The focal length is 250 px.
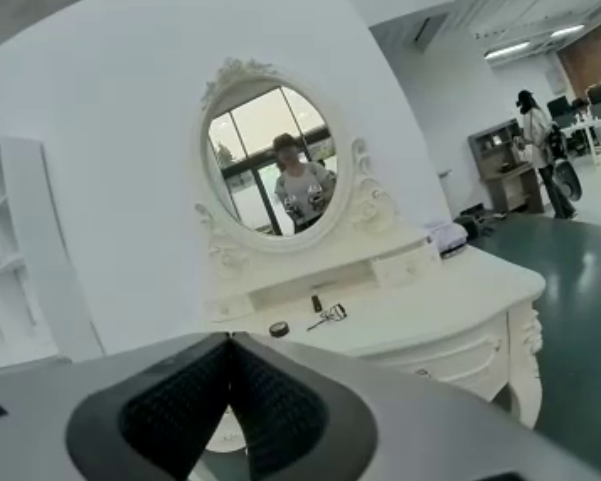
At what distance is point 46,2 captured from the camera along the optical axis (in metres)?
1.576

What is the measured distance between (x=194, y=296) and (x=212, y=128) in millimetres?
667

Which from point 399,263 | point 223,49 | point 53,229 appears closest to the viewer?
point 399,263

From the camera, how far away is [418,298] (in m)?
0.585

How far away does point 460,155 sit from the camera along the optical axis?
313.0 cm

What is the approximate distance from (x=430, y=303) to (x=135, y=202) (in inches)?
41.63

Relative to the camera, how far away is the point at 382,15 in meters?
1.865

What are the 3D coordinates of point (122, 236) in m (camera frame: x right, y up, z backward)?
(-0.773, 0.002, -0.935)

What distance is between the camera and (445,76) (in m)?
2.940

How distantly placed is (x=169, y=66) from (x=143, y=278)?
913 mm

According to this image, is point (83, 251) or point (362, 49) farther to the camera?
point (83, 251)

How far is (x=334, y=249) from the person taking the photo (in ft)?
2.857

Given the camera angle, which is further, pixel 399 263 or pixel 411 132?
pixel 411 132

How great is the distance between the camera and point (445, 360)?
1.415 feet

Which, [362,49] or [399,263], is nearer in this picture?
[399,263]

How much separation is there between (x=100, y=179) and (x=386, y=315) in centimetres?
121.3

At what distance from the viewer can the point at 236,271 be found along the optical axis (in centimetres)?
90.5

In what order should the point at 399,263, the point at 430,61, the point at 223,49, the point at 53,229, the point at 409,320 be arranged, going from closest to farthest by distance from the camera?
the point at 409,320 → the point at 399,263 → the point at 223,49 → the point at 53,229 → the point at 430,61

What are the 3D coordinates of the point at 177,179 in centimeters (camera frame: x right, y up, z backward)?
(-45.9, 23.0, -86.1)

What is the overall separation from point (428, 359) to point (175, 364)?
489mm

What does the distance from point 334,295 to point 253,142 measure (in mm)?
584

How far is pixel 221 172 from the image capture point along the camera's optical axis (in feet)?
2.872

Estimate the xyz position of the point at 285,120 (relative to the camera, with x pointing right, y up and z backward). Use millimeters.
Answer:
(-40, 420, -836)
